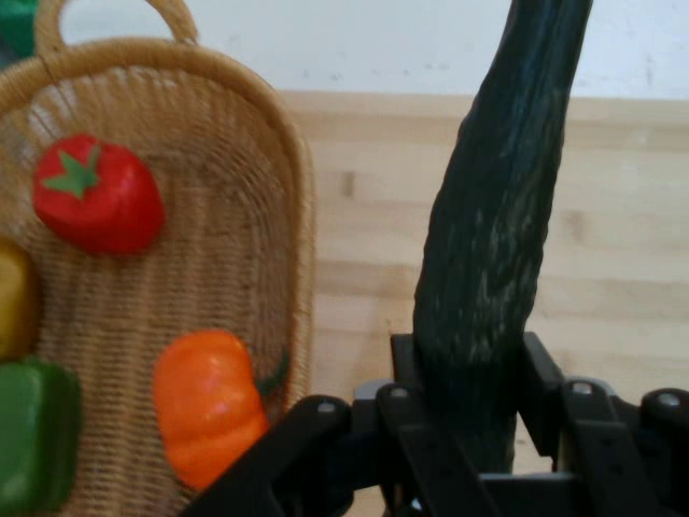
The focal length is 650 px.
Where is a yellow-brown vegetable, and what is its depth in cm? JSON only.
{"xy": [19, 290], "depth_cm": 39.4}
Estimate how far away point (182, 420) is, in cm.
31.7
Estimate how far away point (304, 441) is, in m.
0.12
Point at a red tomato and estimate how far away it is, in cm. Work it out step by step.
Location: (97, 196)
Opposite edges: (73, 243), (125, 148)
Apparent size = sqrt((125 - 73)^2 + (243 - 148)^2) = 108 px
Real size ≈ 6.6 cm
Depth = focal length * real size / apparent size = 650 * 6.6 / 108 = 39.7 cm
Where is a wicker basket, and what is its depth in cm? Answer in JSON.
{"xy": [228, 266], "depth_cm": 43.2}
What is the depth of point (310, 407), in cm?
13.4
